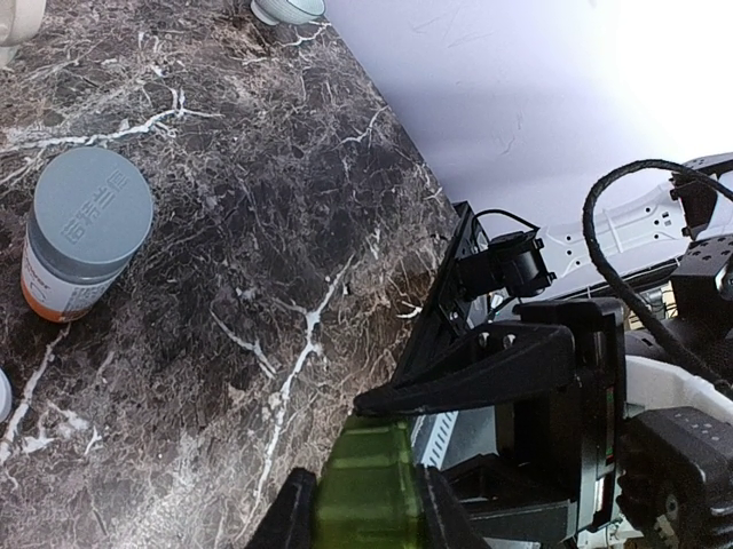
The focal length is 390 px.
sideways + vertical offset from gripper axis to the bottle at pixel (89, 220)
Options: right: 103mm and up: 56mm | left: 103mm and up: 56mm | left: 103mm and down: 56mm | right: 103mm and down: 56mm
left: 103mm and up: 56mm
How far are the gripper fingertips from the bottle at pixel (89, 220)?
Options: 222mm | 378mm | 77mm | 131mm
131mm
